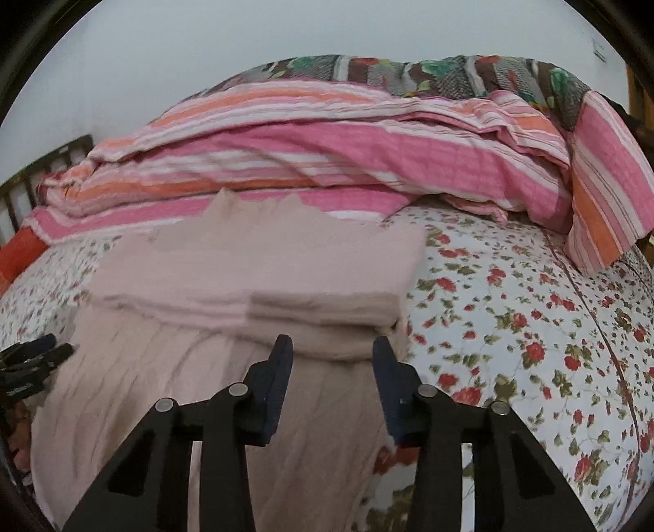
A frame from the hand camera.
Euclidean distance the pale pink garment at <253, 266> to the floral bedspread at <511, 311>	242 millimeters
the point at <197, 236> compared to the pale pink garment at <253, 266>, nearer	The pale pink garment at <253, 266>
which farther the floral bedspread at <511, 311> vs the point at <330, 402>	The floral bedspread at <511, 311>
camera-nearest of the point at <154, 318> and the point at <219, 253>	The point at <154, 318>
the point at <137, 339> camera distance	163 millimeters
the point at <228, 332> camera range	170 millimeters
